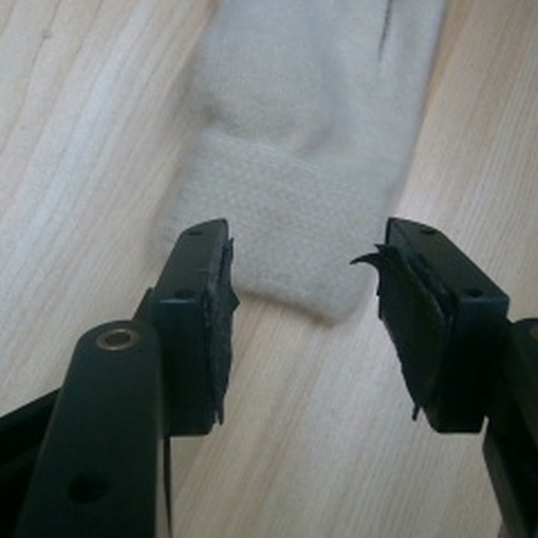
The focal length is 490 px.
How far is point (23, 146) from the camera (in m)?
0.179
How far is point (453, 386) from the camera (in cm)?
8.1
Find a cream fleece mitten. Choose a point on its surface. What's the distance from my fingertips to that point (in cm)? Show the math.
Where the fingertips would meet: pixel (297, 248), depth ≈ 10.8 cm
Cream fleece mitten: pixel (312, 66), depth ≈ 18.8 cm
Forward = object depth - fingertip depth = 18.8 - 10.8 = 8.0 cm
Right of the fingertips ≈ 0.9 cm
Down from the fingertips ≈ -7.4 cm
Distance = sqrt(forward^2 + right^2 + down^2) = sqrt(8.0^2 + 0.9^2 + (-7.4)^2) = 10.9 cm
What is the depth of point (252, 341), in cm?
17.6
